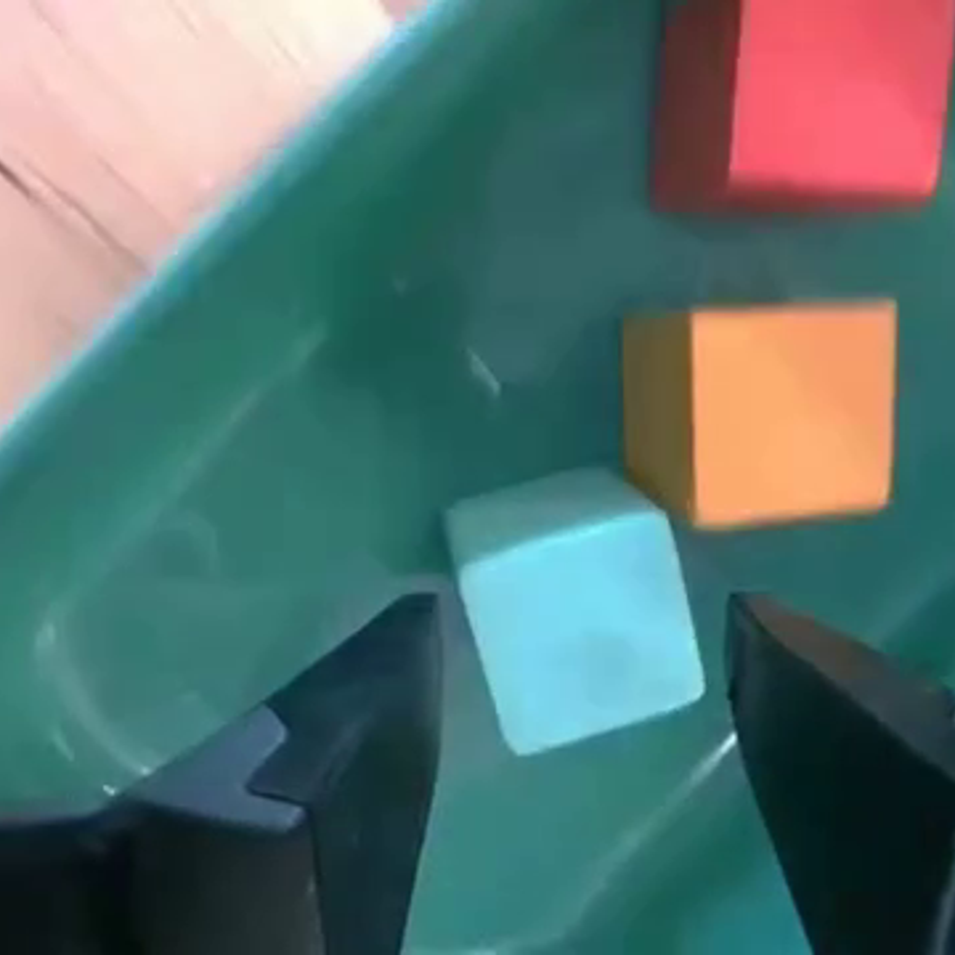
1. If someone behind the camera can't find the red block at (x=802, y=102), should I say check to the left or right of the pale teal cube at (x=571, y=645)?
right
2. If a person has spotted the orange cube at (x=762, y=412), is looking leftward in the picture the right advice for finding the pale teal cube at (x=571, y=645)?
yes
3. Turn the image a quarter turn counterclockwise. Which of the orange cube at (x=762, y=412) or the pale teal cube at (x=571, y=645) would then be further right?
the pale teal cube
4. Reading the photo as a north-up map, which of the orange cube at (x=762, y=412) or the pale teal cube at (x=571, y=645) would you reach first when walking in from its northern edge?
the orange cube
